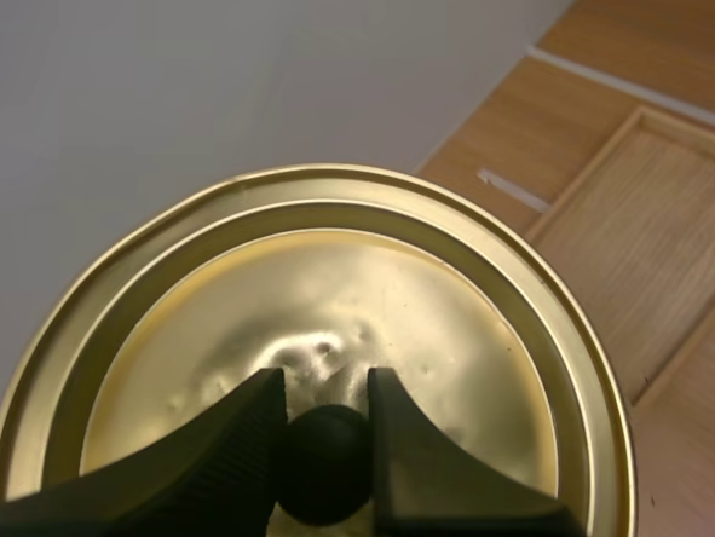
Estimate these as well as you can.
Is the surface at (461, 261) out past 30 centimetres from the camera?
No.

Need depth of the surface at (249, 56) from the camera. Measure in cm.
~30.3 centimetres.

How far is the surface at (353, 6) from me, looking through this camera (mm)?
~337 millimetres.

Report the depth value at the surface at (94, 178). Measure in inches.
~11.0 inches.

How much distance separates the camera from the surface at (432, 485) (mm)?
~61 millimetres.

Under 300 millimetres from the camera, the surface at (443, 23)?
No.

